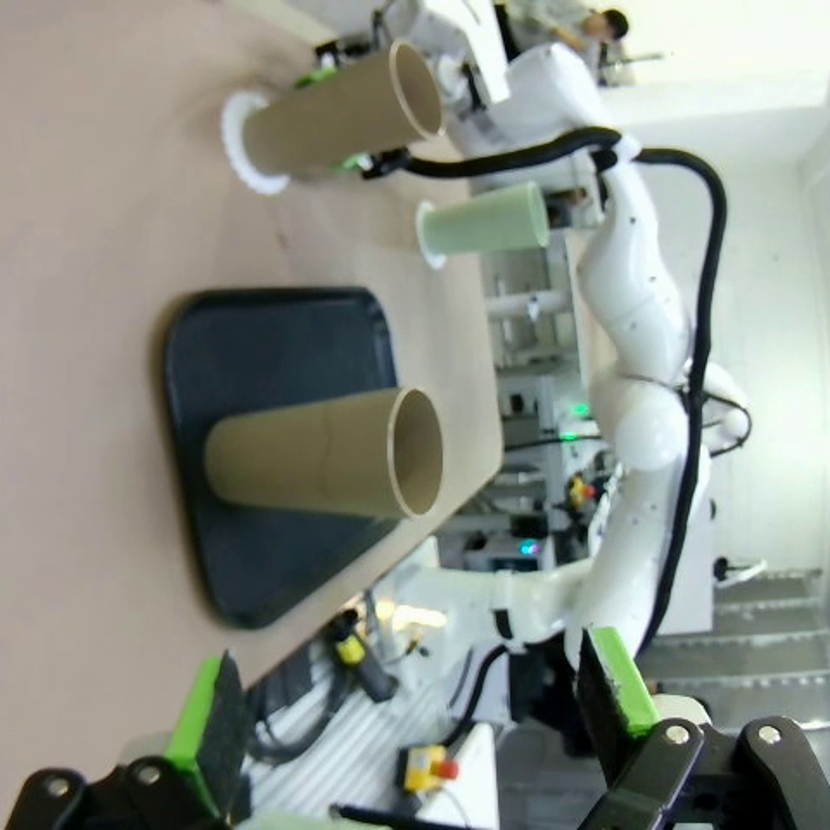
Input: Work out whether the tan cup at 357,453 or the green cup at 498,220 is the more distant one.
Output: green cup
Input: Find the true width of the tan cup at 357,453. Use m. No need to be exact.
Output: 0.07
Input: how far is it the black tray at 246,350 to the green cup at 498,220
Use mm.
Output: 430
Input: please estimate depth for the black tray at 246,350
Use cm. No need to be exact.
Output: 50
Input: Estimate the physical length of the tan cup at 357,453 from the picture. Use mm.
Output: 169
